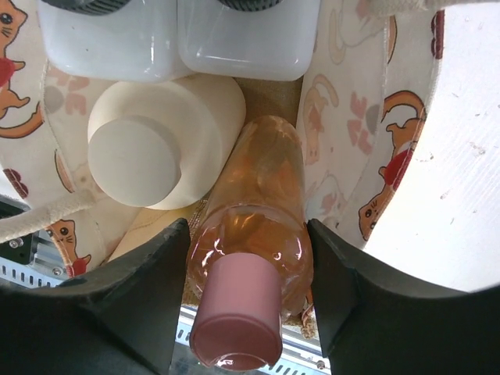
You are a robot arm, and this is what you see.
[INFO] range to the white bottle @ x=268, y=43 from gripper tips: 0.083 metres
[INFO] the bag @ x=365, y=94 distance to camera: 0.147 metres
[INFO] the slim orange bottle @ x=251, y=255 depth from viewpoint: 0.109 metres
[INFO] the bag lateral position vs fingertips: right: 0.057 metres
